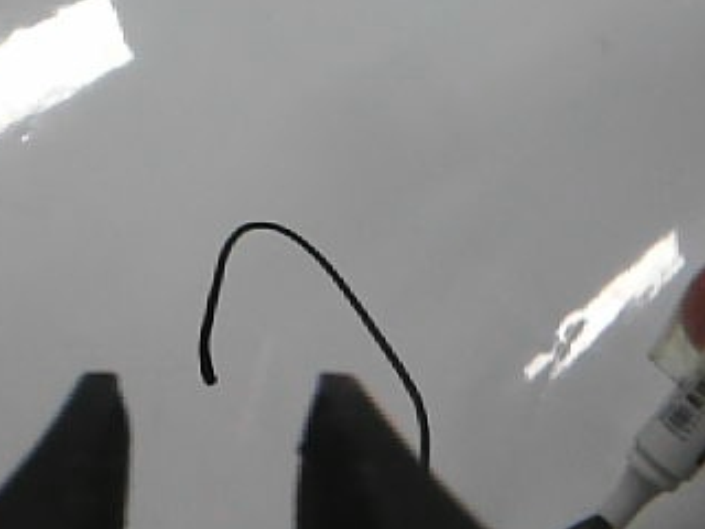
At what distance from the camera does the spot at <479, 91> appear?
A: 4.0 centimeters
B: 8.5 centimeters
C: 18.2 centimeters
D: 38.6 centimeters
Answer: D: 38.6 centimeters
Give me the depth of the spot at <635, 272>.
A: 19.4 centimeters
B: 37.7 centimeters
Answer: B: 37.7 centimeters
Please tell me the depth of the spot at <261, 452> as seen from the camera.
A: 47.3 centimeters
B: 19.4 centimeters
C: 30.3 centimeters
Answer: C: 30.3 centimeters
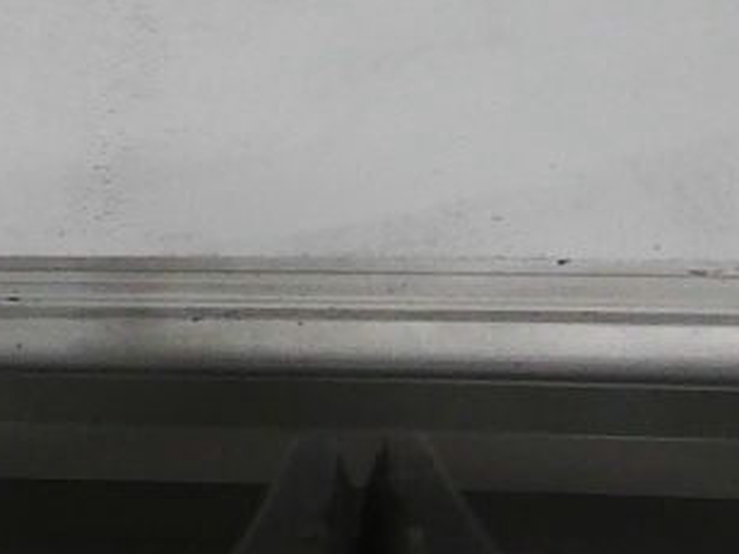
At what distance from the camera does the spot at <217, 478> appear?
A: 15.4 centimeters
B: 35.4 centimeters
C: 10.1 centimeters
D: 23.3 centimeters
Answer: D: 23.3 centimeters
Give me the depth of the spot at <347, 232>.
A: 21.5 centimeters
B: 44.9 centimeters
Answer: A: 21.5 centimeters
Please tell me the depth of the spot at <196, 466> as seen from the camera.
A: 49.0 centimeters
B: 23.1 centimeters
C: 104.0 centimeters
D: 220.7 centimeters
Answer: B: 23.1 centimeters
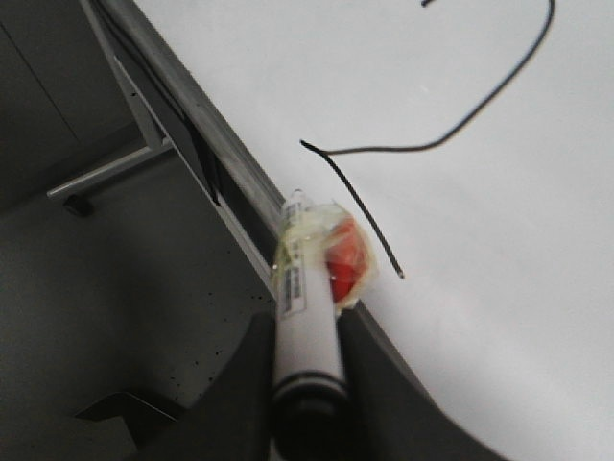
At what distance from the camera does the spot at <63, 395> appear?
A: 60.1 centimeters
B: 106.5 centimeters
C: 33.9 centimeters
Answer: B: 106.5 centimeters
Give me the depth of the spot at <315, 69>.
A: 9.7 centimeters
B: 25.6 centimeters
C: 15.8 centimeters
D: 6.0 centimeters
Answer: B: 25.6 centimeters
Please tell me the depth of the spot at <410, 79> as seen from the camera.
A: 22.2 centimeters
B: 36.9 centimeters
Answer: A: 22.2 centimeters
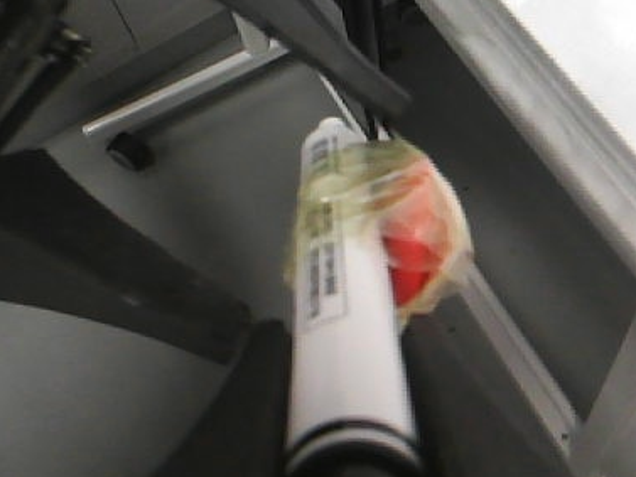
At what distance from the camera does the spot at <137, 83> appear?
A: 136.3 centimeters
B: 642.3 centimeters
C: 295.8 centimeters
Answer: A: 136.3 centimeters
Give me the depth of the spot at <370, 226>.
A: 3.6 centimeters
B: 12.7 centimeters
C: 6.7 centimeters
Answer: B: 12.7 centimeters
Please tell me the depth of the spot at <358, 80> as seen from the camera.
A: 15.1 centimeters
B: 8.5 centimeters
Answer: A: 15.1 centimeters
